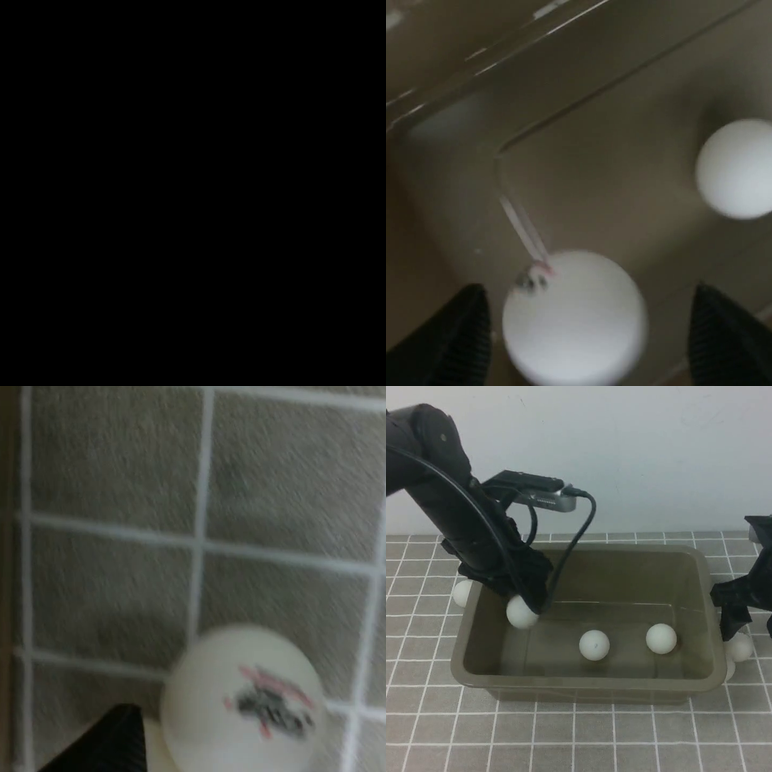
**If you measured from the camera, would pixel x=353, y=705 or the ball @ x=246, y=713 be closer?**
ball @ x=246, y=713

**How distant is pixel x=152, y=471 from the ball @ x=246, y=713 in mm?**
70

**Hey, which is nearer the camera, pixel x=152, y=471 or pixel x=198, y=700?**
pixel x=198, y=700

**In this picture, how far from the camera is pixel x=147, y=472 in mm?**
157

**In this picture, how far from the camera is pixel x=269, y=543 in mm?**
152

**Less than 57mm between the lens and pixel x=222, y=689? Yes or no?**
no

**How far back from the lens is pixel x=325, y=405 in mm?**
142

